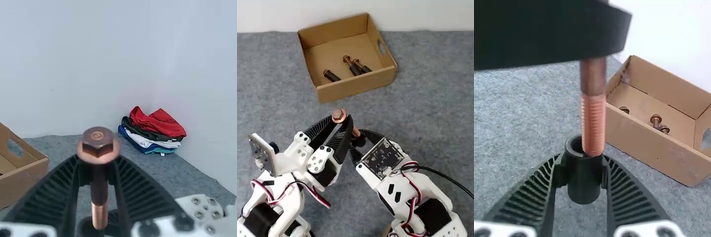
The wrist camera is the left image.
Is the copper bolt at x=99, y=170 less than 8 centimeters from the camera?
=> No.
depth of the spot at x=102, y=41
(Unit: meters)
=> 0.587 meters.
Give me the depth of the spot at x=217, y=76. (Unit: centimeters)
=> 68.2 centimeters.
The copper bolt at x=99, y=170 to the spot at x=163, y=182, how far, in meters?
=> 0.497 meters.
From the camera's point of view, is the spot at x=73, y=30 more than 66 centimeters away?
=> No.
